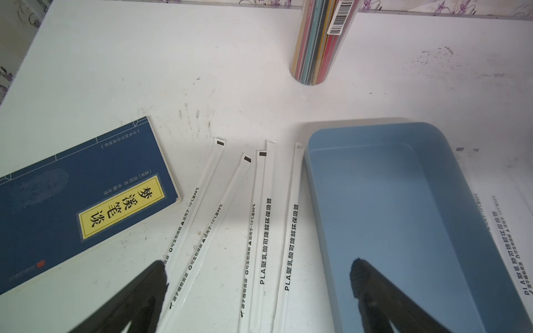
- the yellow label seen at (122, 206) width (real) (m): 0.03
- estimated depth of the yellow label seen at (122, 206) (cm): 22
